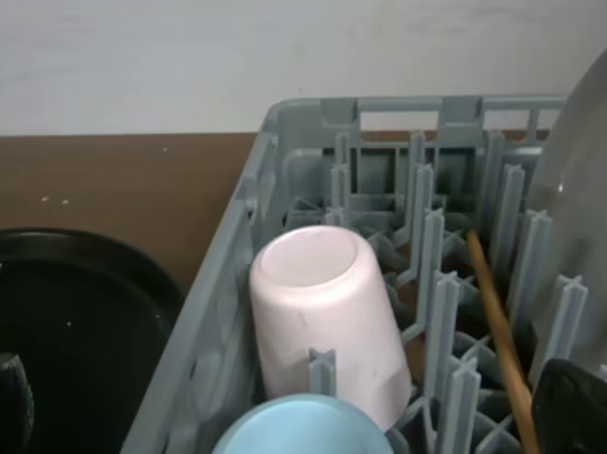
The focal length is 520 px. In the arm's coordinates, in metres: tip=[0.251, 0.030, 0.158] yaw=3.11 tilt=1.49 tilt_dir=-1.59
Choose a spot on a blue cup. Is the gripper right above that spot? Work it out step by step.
Blue cup: pixel (303, 443)
Spot straight below the gripper: below the picture
Error right in the picture ~ 0.003 m
Error up in the picture ~ 0.032 m
Picture right, in the arm's axes = (cos(yaw), sin(yaw)) = (cos(3.11), sin(3.11)) = (-1.000, 0.032)
Picture up, in the arm's axes = (-sin(yaw), cos(yaw)) = (-0.032, -1.000)
Move = error right * picture right + error up * picture up = 0.003 * (-1.000, 0.032) + 0.032 * (-0.032, -1.000) = (-0.004, -0.032) m
Goal = tip + move = (0.251, 0.030) + (-0.004, -0.032) = (0.247, -0.002) m
Length of the move = sqrt((-0.004)**2 + (-0.032)**2) = 0.032 m
Lined up (within 0.02 m)? 0.032 >= 0.02, so no
